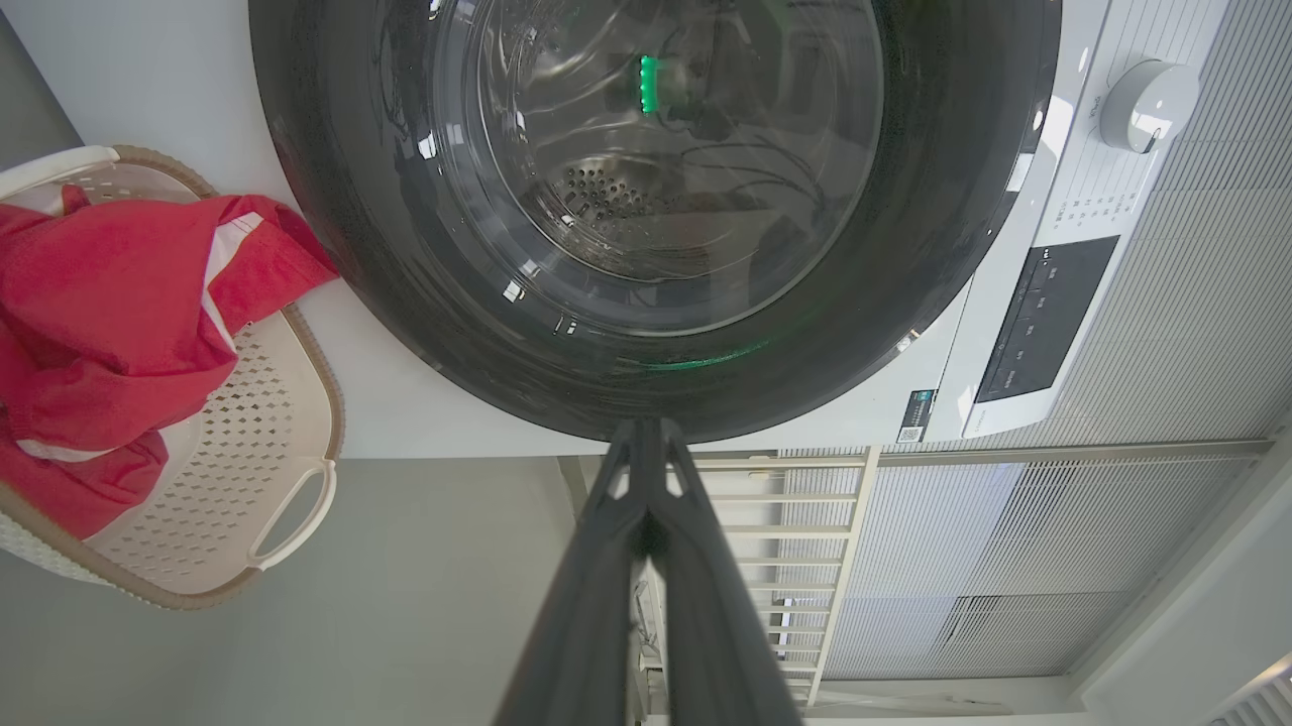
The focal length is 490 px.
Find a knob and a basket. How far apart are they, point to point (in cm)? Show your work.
Knob: at (1151, 104), depth ~ 29.1 cm
Basket: at (177, 553), depth ~ 35.6 cm
Offset in the image plane ~ 74.5 cm
Depth offset = 35.6 - 29.1 = 6.5 cm
Distance = sqrt(offset in the image plane**2 + depth offset**2) = sqrt(74.5**2 + 6.5**2) = 74.8 cm
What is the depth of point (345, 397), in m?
0.476
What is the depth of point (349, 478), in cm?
67.0
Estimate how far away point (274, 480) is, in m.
0.421
